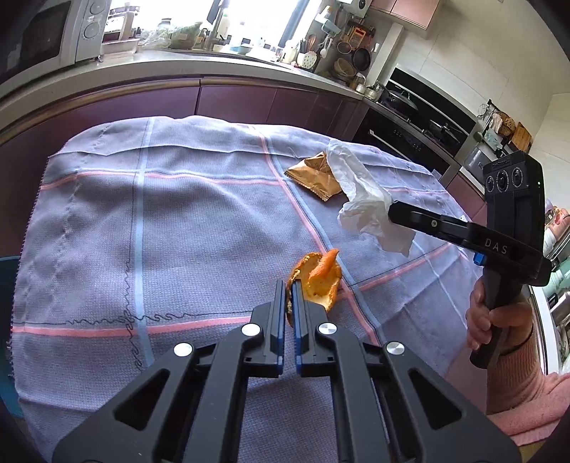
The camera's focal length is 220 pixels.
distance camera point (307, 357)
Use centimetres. ~6.8 centimetres
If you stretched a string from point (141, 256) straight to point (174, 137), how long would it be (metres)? ~0.163 metres
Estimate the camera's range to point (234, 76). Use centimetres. ~51.0 centimetres
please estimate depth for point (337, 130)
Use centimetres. ~143.8 centimetres
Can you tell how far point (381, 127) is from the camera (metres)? ~1.399 metres
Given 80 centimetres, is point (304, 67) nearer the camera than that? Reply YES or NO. NO
